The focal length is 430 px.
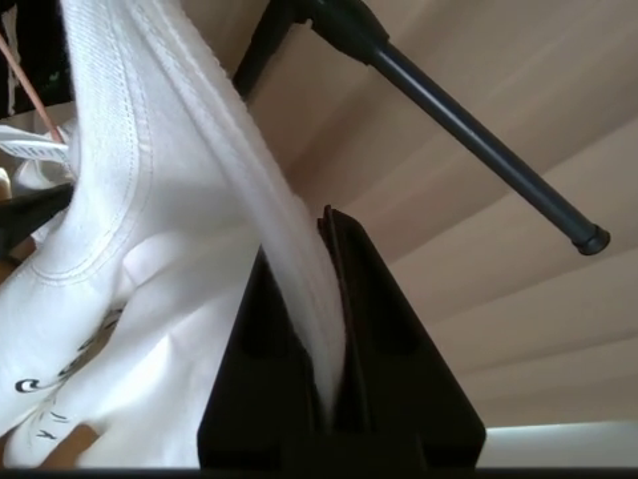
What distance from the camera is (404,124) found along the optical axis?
668mm

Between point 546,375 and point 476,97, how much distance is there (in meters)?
0.671

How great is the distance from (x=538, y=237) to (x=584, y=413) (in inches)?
20.68

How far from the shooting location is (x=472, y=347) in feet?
3.256

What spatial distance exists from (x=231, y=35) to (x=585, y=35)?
1.444ft

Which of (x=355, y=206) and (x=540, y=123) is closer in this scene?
(x=540, y=123)

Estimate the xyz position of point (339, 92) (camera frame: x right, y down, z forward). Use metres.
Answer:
(0.030, -0.226, 0.668)

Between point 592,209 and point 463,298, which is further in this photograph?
point 463,298

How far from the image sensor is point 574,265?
73.6 cm

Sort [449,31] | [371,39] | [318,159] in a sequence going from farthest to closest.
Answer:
[318,159] > [449,31] > [371,39]

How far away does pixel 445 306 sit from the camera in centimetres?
93.1

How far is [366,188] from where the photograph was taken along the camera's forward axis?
0.784 meters

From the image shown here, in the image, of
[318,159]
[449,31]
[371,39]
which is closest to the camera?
[371,39]

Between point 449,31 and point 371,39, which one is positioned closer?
point 371,39

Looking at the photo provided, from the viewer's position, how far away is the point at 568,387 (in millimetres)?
964

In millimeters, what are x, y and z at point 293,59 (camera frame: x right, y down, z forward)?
(-40, -268, 639)

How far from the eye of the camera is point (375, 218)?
2.712 ft

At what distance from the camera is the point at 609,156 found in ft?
1.911

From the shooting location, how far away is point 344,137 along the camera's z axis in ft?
2.379

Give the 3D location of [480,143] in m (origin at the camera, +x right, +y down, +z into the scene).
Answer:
(0.113, -0.068, 0.314)

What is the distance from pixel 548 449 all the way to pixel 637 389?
26.9 cm

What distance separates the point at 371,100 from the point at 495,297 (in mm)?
457

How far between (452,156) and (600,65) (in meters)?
0.212
